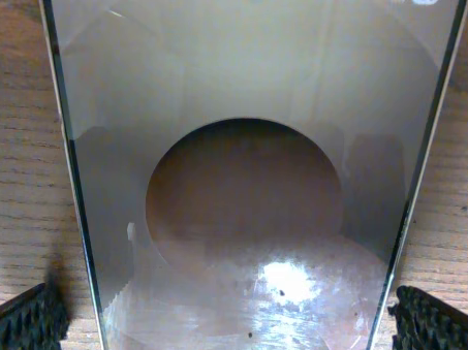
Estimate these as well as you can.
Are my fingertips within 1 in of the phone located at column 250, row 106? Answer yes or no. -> no
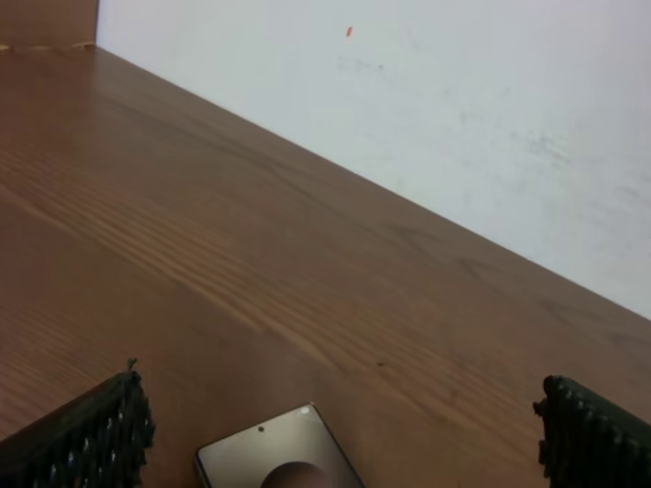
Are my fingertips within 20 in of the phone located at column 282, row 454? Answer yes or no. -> yes
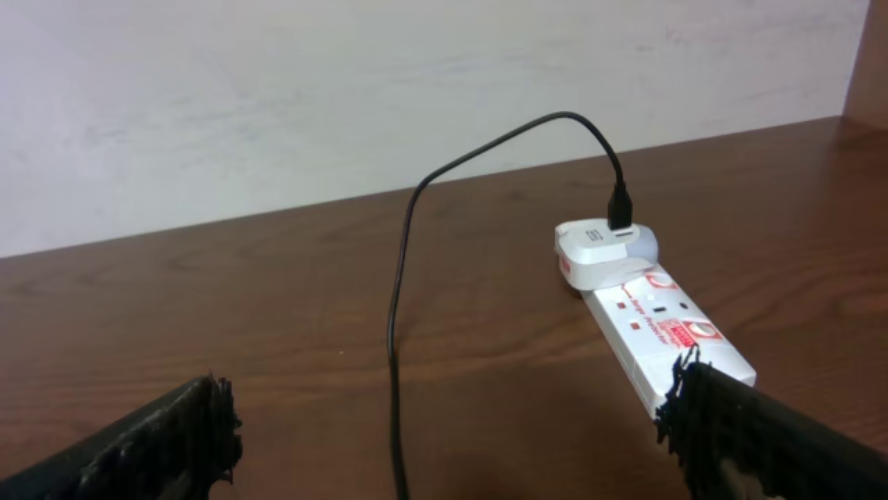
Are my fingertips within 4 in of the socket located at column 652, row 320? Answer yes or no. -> no
